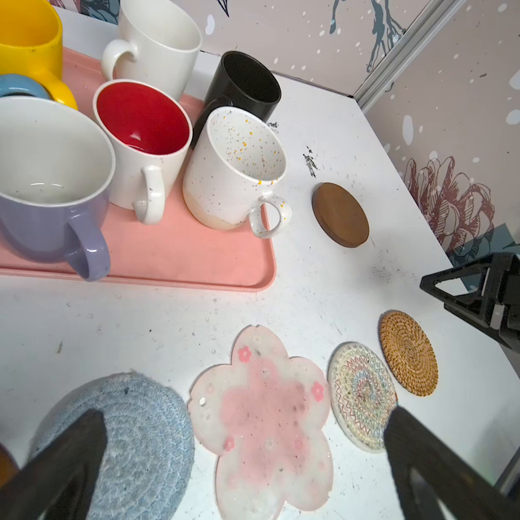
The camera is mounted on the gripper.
<question>The speckled white cup located at <235, 172>: how far above or below the gripper axis, as the wrist camera sees it? (in centimetres) No need to be exact. Format: JSON Use signs: + is up.</question>
<answer>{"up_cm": 3}</answer>
<question>Check the distance from my fingertips to the lavender cup located at <35, 154>. (in centimetres) No need to be exact. Format: JSON</question>
<answer>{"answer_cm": 25}</answer>
<question>How far is the tan coaster located at <405, 343> from where the fingertips are? (in centimetres) No need to be exact. Format: JSON</question>
<answer>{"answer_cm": 39}</answer>
<question>Say how far the tool tip is from the grey-blue crochet coaster located at <148, 456>. (in centimetres) No need to be exact. Format: JSON</question>
<answer>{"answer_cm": 16}</answer>
<question>How far does the hand need to go straight ahead to be even with the speckled white cup located at <235, 172>? (in centimetres) No need to be exact. Format: JSON</question>
<answer>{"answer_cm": 20}</answer>
